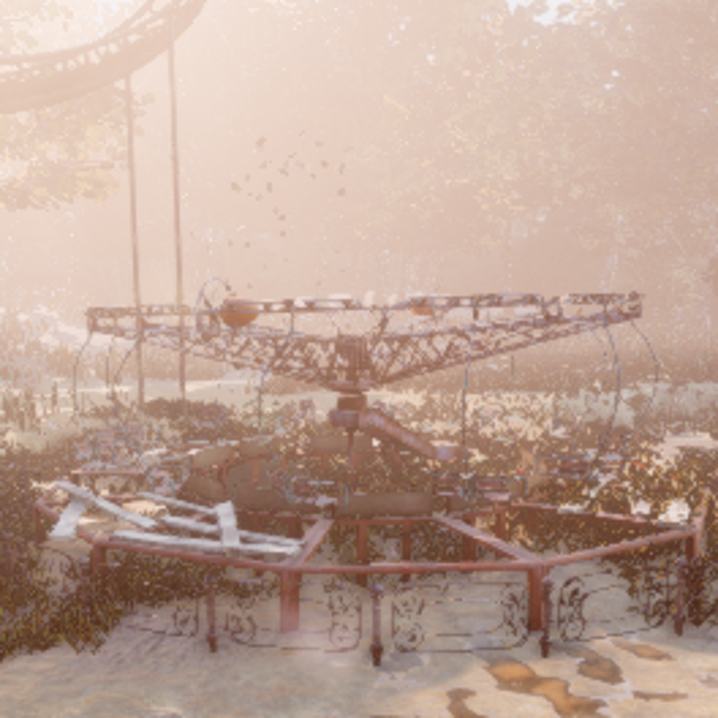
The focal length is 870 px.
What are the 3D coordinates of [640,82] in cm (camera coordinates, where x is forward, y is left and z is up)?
(7031, -1997, 1987)

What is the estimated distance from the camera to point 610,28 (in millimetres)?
85796

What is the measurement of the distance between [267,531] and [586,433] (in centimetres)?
1484

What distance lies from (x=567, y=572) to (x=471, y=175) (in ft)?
239

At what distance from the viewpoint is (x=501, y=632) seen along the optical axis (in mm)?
11170

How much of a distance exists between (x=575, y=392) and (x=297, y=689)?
80.5 feet

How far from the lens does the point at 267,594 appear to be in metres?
13.4

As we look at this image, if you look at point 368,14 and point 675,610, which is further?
point 368,14

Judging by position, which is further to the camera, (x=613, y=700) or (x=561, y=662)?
(x=561, y=662)

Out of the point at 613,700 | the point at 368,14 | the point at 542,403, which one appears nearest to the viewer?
the point at 613,700

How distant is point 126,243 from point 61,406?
4538cm

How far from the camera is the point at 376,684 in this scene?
950 centimetres

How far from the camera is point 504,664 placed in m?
10.2

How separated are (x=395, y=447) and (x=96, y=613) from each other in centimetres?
969

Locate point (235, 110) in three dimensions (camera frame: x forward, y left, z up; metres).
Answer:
(70.53, 10.28, 19.46)

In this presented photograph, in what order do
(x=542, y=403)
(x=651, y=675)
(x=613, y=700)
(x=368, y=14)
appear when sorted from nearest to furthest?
(x=613, y=700)
(x=651, y=675)
(x=542, y=403)
(x=368, y=14)

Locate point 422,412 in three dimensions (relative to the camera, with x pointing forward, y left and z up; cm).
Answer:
(3036, -199, -193)

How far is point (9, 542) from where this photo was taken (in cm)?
1208

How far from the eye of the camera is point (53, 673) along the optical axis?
30.8ft

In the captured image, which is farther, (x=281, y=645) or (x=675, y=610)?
(x=675, y=610)

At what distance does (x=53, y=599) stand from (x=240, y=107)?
6174 centimetres

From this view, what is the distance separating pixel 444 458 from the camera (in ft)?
67.5

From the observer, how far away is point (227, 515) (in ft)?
43.0
